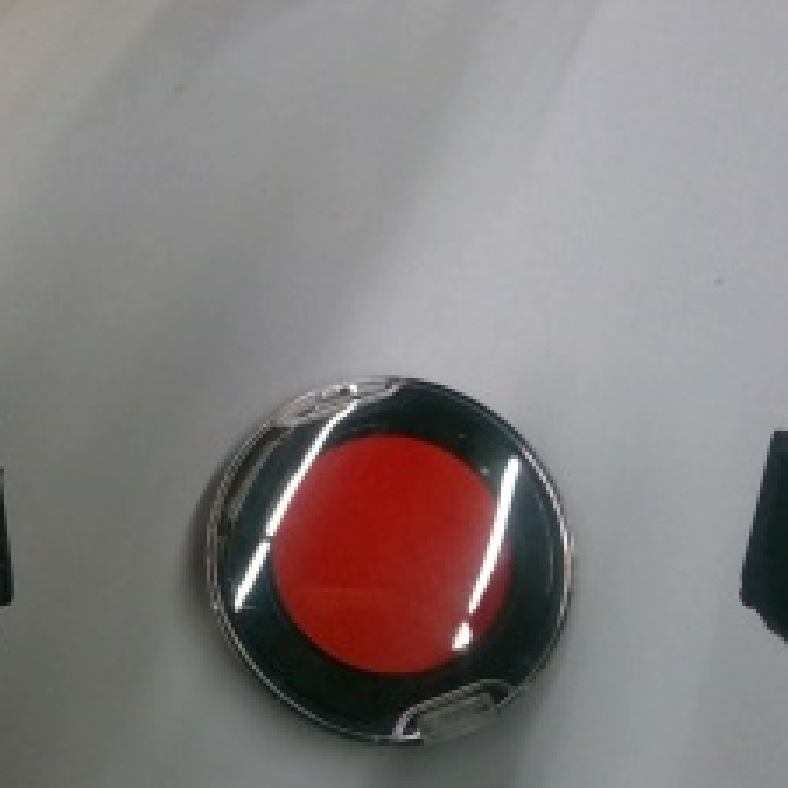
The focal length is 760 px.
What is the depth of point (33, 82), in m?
0.177
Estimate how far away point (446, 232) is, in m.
0.165
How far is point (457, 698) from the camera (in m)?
0.124
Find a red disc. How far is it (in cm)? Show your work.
Pixel: (386, 562)
Endpoints: (309, 472), (475, 638)
Apparent size = √((475 - 309)² + (638 - 472)²) = 235 px
Real size ≈ 4.0 cm
Depth = focal length × real size / apparent size = 760 × 4.0 / 235 = 12.9 cm
